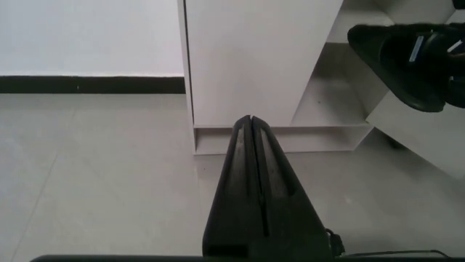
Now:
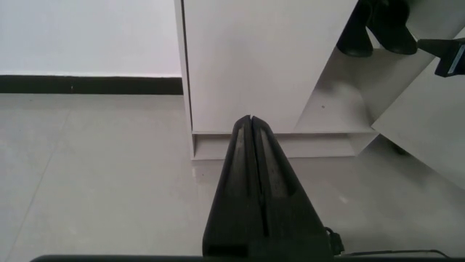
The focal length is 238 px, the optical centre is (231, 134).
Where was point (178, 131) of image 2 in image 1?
[179, 128]
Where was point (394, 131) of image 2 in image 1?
[387, 123]
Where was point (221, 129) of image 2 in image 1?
[221, 123]
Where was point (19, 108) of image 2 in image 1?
[26, 108]
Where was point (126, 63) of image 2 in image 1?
[130, 64]
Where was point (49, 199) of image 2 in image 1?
[57, 193]
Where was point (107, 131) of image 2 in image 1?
[112, 129]
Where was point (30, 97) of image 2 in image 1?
[37, 97]
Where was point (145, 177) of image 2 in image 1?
[149, 172]
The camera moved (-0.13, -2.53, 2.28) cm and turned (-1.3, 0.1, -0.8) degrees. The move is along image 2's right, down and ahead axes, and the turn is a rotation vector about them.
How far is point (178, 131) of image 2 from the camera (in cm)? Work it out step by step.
Same point in image 1: (179, 128)
Lens distortion: small
Without the rotation = (179, 128) rotated by (1.3, -0.1, 0.8) degrees = (179, 122)
Disparity in y = 122 - 131 = -9 px, too small to triangulate
Depth by eye: about 64.4 cm
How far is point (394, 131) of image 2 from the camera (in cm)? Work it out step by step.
Same point in image 1: (387, 123)
Lens distortion: small
Without the rotation = (387, 123) rotated by (1.3, -0.1, 0.8) degrees = (387, 120)
Disparity in y = 120 - 131 = -11 px
Pixels from centre = 120 - 134 = -14 px
Depth = (focal length * move down - pixels from centre * move ahead) / disparity = (238 * (-2.53) - (-14) * 2.28) / (-11) = (-602.14 - (-31.92)) / (-11) = -570.22 / (-11) = 51.8 cm
